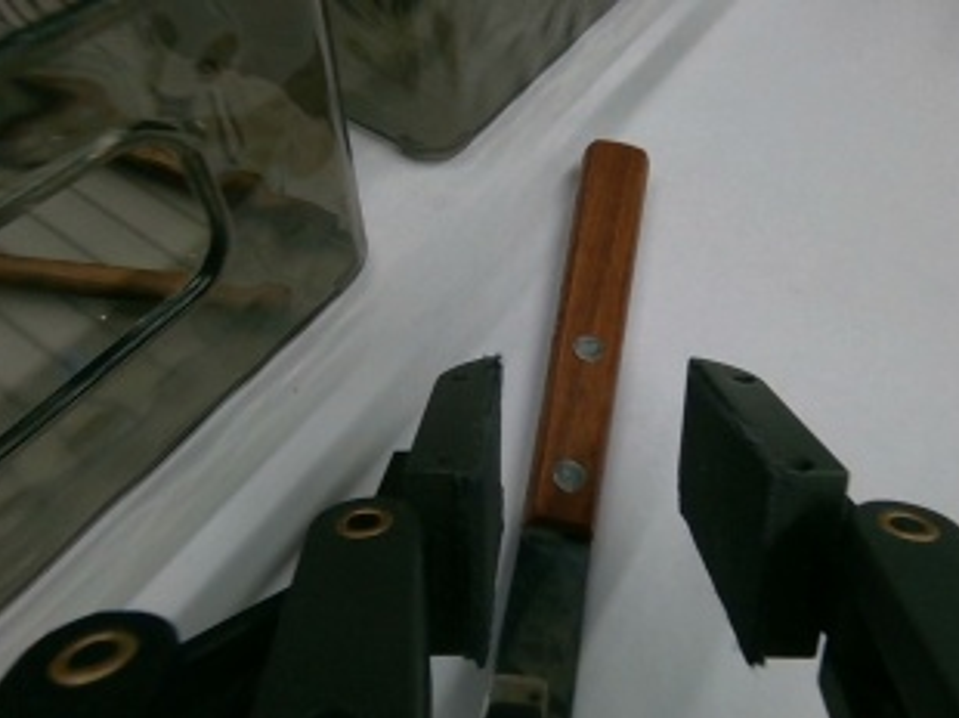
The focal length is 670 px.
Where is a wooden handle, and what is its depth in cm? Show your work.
Position in the image: (576, 382)
Edge pixels: (553, 333), (620, 343)
Span in the image = √((620 − 553)² + (343 − 333)²) = 68 px
Actual span ≈ 1.4 cm
Depth = focal length × actual span ÷ span in the image = 670 × 1.4 ÷ 68 = 13.8 cm
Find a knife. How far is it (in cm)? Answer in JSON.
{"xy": [527, 713], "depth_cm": 9.6}
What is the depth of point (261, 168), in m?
0.107
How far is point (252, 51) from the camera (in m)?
0.093
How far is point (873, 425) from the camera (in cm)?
14.3
